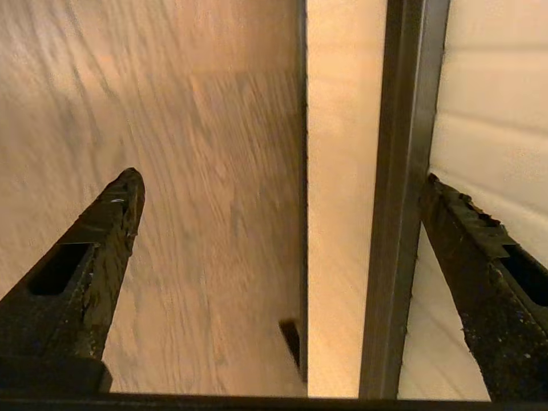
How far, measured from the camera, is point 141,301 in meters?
0.44

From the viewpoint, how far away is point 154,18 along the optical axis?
1.113 feet

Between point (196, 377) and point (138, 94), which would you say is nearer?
point (138, 94)

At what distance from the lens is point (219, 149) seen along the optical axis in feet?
1.31

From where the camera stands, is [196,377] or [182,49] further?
[196,377]

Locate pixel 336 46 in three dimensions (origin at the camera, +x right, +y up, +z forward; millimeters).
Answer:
(37, 96, 223)

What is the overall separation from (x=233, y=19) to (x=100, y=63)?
0.447 ft

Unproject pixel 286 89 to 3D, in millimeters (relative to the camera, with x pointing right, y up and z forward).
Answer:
(13, 126, 398)

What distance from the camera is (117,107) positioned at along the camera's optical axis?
1.166 ft

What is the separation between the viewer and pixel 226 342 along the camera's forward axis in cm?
49.9

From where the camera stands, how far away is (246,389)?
537 millimetres

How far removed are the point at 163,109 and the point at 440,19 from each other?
0.29 metres

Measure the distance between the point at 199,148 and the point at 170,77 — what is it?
0.253 ft

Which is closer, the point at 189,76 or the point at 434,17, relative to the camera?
the point at 434,17

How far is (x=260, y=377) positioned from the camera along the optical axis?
1.756ft

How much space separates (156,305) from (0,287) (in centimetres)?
17.2

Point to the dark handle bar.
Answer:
(399,200)

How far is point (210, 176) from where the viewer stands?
16.11 inches
